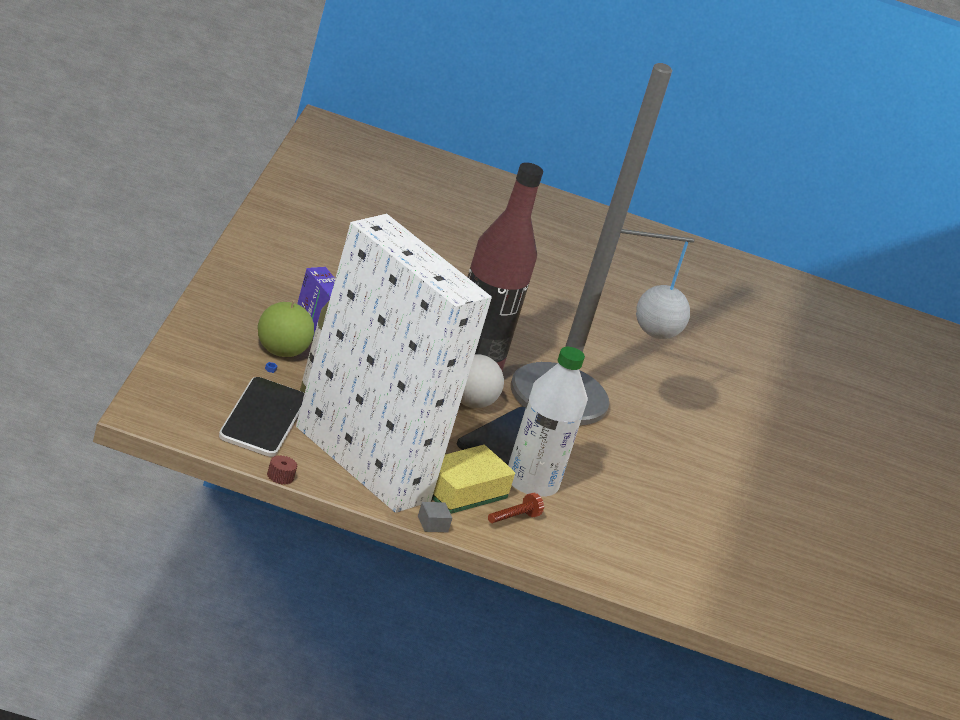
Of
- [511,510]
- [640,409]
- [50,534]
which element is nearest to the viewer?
[511,510]

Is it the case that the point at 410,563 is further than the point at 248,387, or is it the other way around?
the point at 410,563

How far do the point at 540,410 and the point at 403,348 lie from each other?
0.698ft

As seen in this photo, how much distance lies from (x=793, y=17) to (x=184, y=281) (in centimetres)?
143.4

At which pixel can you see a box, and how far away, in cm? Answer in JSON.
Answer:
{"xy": [392, 361], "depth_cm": 380.4}

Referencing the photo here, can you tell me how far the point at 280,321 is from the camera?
4.04 meters

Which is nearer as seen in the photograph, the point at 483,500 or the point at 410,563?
the point at 483,500

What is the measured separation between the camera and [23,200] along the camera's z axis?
18.298ft

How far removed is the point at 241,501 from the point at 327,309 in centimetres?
117.3

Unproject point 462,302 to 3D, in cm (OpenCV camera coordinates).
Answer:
(-2.0, -6.5, 371.7)

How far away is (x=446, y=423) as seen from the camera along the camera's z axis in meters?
3.83

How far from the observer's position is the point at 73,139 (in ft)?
19.01

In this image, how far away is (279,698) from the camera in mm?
4615

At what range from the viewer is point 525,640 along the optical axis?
4878mm

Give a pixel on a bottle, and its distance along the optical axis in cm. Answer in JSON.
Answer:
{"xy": [549, 426], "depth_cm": 390.9}

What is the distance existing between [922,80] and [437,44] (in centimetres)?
67.1

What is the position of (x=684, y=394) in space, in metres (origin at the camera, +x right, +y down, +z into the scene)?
(0.264, 0.045, 4.249)

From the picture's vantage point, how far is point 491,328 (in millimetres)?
4084

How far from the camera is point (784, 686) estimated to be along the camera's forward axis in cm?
494.4
